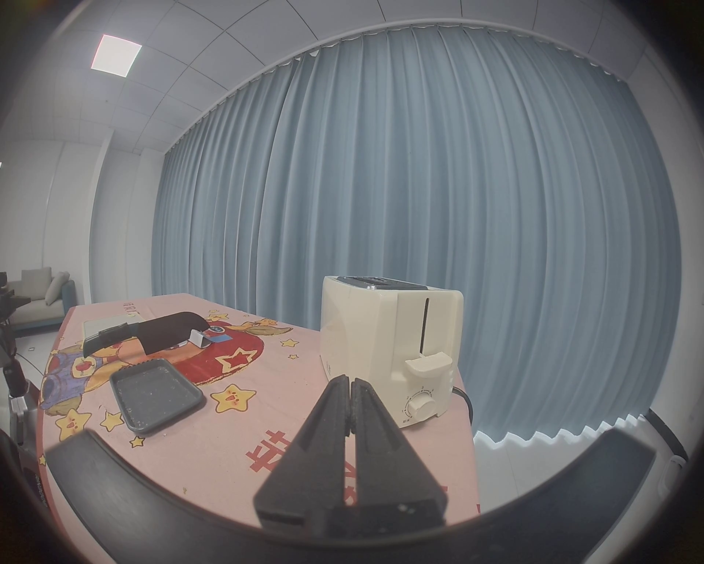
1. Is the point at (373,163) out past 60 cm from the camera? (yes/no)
Yes.
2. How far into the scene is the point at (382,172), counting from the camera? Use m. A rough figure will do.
0.87 m.
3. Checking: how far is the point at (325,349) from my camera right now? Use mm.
295 mm.
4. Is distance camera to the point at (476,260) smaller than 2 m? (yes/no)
Yes.
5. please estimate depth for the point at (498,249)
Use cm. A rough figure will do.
71 cm.
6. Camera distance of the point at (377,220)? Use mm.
884 mm.
